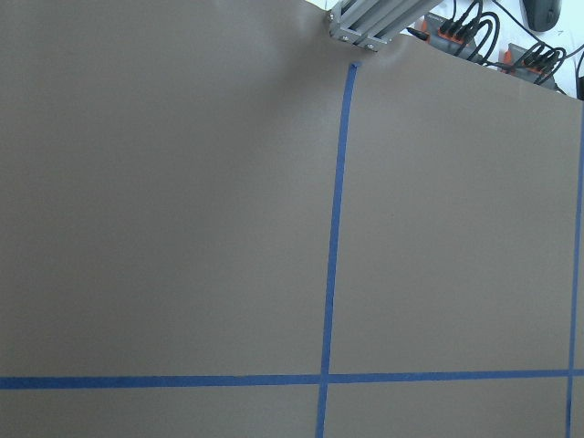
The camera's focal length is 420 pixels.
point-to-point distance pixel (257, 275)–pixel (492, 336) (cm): 32.8
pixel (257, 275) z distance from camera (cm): 43.1
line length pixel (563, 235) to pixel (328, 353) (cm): 39.9
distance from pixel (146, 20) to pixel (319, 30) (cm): 18.2
